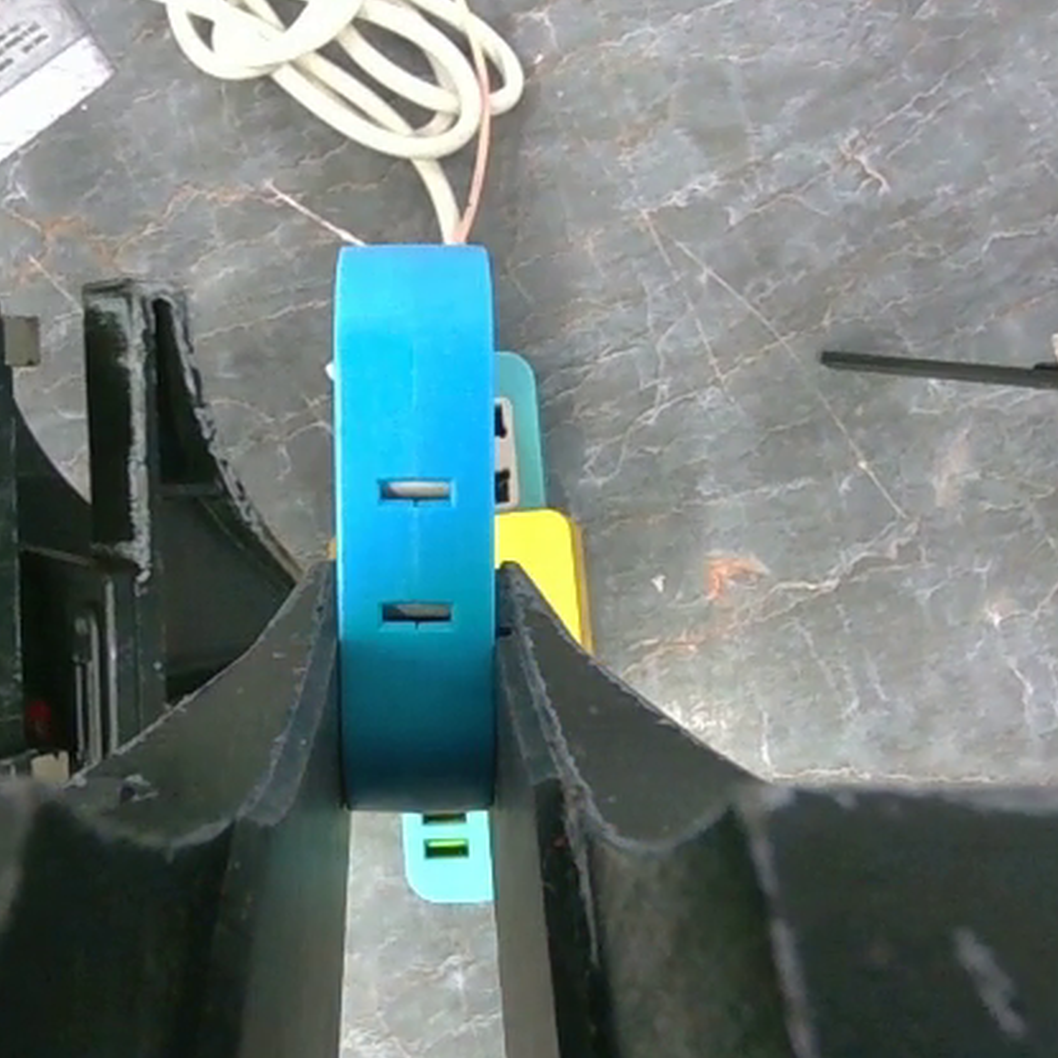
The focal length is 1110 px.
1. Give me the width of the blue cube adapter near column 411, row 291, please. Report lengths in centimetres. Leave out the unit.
1.6
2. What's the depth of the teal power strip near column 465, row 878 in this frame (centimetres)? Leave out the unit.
31.2
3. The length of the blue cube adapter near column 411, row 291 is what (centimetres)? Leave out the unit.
5.9
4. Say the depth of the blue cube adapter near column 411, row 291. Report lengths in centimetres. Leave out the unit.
11.4
